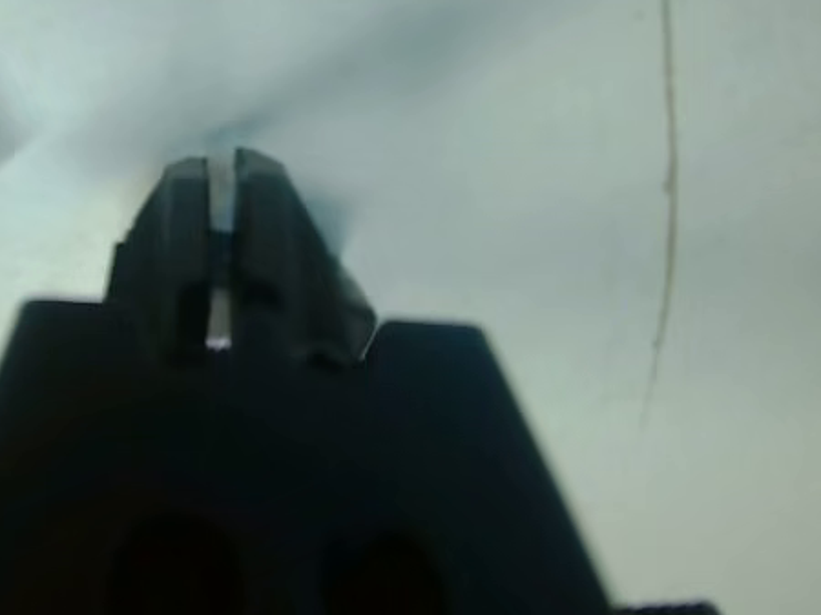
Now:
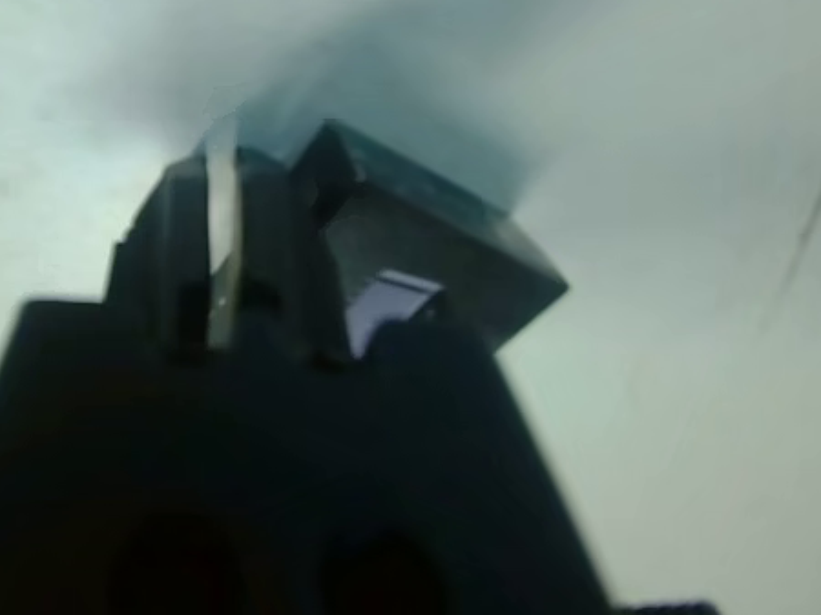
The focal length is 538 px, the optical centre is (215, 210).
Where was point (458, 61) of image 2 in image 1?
[355, 222]
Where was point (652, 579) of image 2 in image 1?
out of view
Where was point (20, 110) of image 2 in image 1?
out of view
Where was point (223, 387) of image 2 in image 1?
on the gripper
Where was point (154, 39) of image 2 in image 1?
[111, 214]
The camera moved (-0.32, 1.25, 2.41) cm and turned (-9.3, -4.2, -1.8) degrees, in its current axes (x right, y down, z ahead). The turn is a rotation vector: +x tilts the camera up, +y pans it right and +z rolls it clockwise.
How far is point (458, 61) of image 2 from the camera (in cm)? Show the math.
Match in image 1: (355, 222)
Lens distortion: small
Corrected for the turn = (355, 222) rotated by (9.3, 4.2, 1.8) degrees = (401, 139)
Disparity in y = 139 − 61 = 78 px
Pixels from centre = 139 − 210 = -71 px
Depth = (focal length × move down − pixels from centre × move ahead) / disparity = (538 × 1.25 − (-71) × 2.41) / 78 = (672.5 − (-171.11)) / 78 = 843.61 / 78 = 10.8 cm
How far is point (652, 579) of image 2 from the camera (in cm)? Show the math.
Match in image 1: out of view, so can't triangulate
Depth ≈ 24.3 cm
